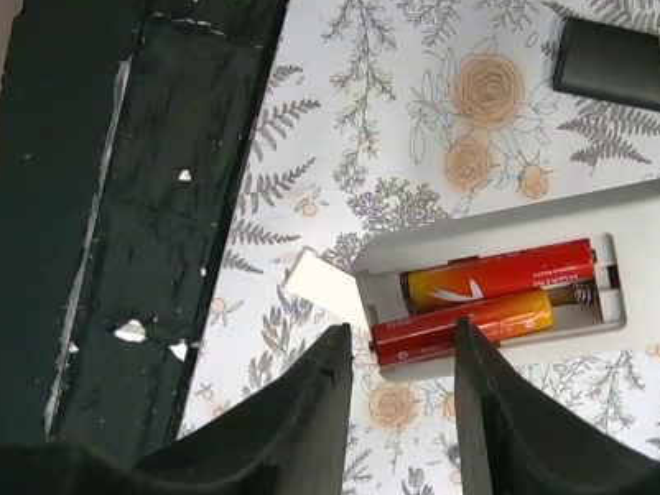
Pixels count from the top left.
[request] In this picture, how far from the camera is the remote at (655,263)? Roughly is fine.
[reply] I'd estimate 14cm.
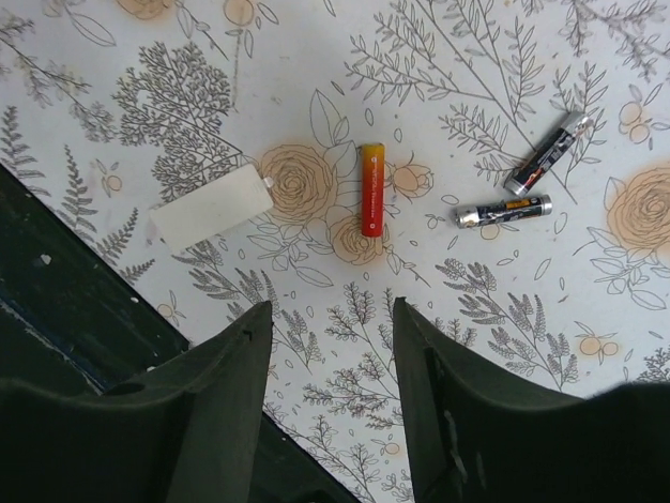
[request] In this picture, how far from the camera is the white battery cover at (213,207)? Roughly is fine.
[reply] I'd estimate 21cm.
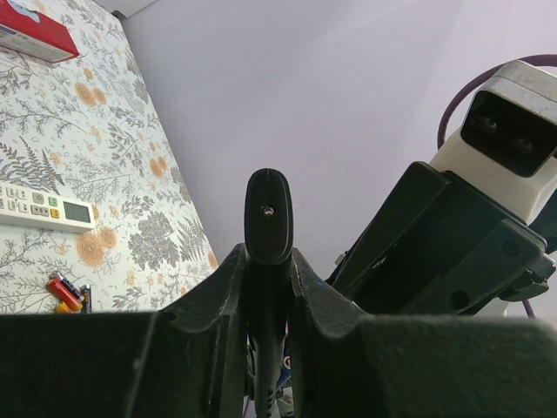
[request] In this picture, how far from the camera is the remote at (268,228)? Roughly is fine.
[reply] I'd estimate 10cm.
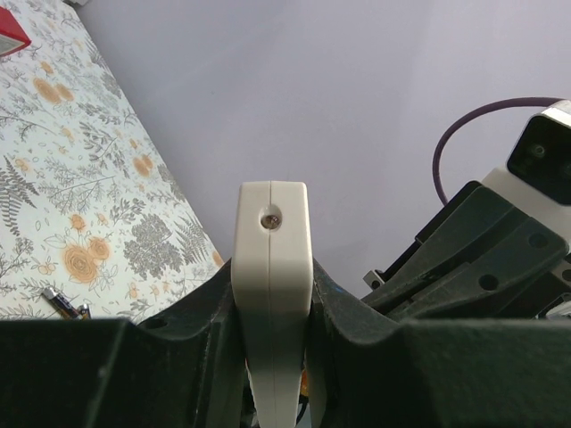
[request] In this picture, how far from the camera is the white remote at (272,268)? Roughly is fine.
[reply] I'd estimate 8cm.
